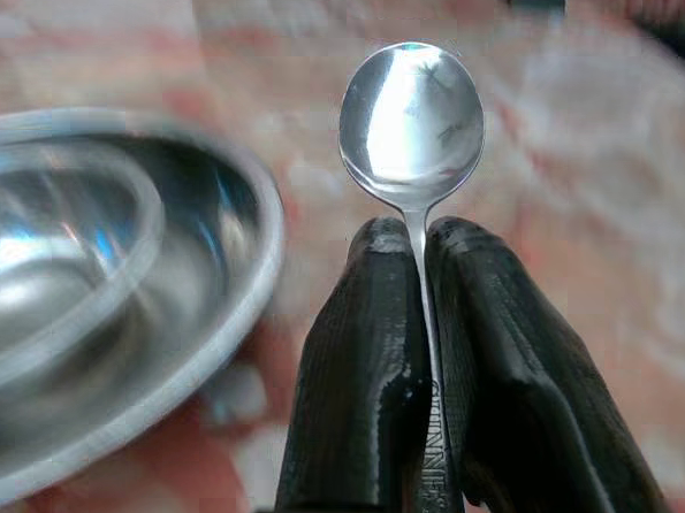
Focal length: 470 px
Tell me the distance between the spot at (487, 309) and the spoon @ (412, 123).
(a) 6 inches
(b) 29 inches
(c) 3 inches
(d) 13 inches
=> c
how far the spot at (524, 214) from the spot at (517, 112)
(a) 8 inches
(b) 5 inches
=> b
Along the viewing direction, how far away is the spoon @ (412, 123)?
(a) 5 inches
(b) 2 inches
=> a
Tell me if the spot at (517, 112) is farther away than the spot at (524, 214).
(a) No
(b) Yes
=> b
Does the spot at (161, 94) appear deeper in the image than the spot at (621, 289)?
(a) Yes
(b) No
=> a
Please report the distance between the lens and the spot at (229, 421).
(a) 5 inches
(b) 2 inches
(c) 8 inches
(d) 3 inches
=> a
